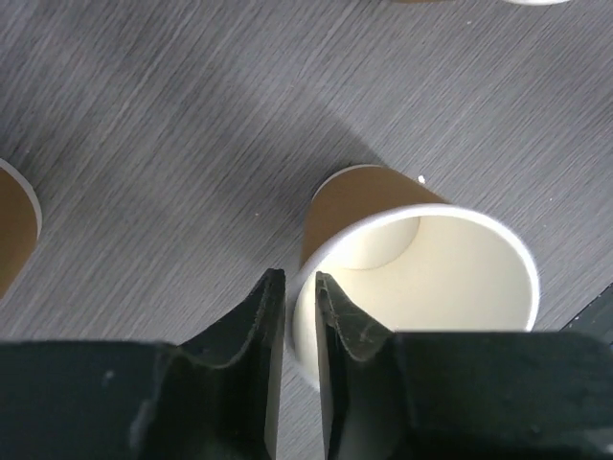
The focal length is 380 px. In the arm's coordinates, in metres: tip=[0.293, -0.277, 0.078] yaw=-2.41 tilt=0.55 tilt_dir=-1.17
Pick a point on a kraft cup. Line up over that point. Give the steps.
Kraft cup: at (424, 263)
Going straight down, the gripper lands at: (276, 225)
Gap right in the image: about 0.073 m
Gap up in the image: about -0.014 m
Image right, in the arm's axes = (cos(yaw), sin(yaw)) = (cos(-2.41), sin(-2.41)) = (-0.744, -0.668)
Image up, in the arm's axes = (-sin(yaw), cos(yaw)) = (0.668, -0.744)
Move = gap right * image right + gap up * image up = 0.073 * (-0.744, -0.668) + (-0.014) * (0.668, -0.744) = (-0.064, -0.038) m
Goal = tip + move = (0.293, -0.277) + (-0.064, -0.038) = (0.229, -0.315) m
Distance to move = sqrt((-0.064)^2 + (-0.038)^2) = 0.074 m
Lined up before moving (within 0.02 m)? 0.074 >= 0.02, so no
